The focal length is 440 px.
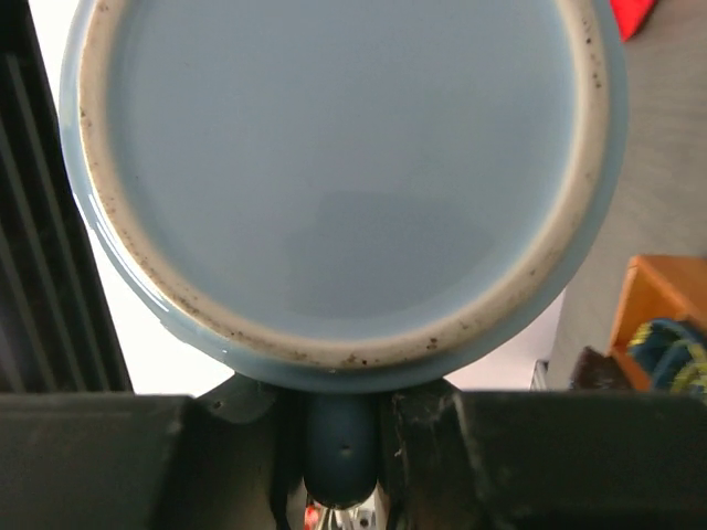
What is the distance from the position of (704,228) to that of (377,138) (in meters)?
0.383

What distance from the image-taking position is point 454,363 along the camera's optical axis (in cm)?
7.9

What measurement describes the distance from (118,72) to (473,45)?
0.062m

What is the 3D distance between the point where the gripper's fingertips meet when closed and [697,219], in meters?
0.356

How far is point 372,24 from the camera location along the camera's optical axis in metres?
0.075

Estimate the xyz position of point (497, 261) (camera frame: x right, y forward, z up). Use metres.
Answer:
(0.026, 0.076, 0.002)

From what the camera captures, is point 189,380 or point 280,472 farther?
point 189,380

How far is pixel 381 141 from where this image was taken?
2.93 inches

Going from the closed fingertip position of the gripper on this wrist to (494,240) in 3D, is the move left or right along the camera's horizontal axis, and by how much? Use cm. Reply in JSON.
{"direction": "right", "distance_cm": 2.8}

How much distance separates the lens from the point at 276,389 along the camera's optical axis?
0.270ft

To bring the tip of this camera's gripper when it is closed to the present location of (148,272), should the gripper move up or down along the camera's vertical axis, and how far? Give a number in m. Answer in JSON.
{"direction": "up", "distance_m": 0.017}

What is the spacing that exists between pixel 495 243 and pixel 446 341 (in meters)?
0.019

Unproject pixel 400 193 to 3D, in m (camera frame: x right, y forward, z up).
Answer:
(0.009, 0.075, 0.013)

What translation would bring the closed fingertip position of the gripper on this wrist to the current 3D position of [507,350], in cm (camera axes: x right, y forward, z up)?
(31.0, 68.5, -13.8)

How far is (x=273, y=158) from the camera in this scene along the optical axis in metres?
0.075

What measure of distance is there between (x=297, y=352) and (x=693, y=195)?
41.8cm

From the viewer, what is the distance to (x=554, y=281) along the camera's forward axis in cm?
7.7

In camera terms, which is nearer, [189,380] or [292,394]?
[292,394]

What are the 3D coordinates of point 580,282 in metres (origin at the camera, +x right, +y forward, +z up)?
(0.336, 0.621, -0.018)

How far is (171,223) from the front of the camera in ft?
0.250

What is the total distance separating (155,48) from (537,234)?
7.4 cm

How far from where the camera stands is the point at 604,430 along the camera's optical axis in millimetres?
33

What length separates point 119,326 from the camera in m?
0.953

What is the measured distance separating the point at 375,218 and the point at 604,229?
56.7cm
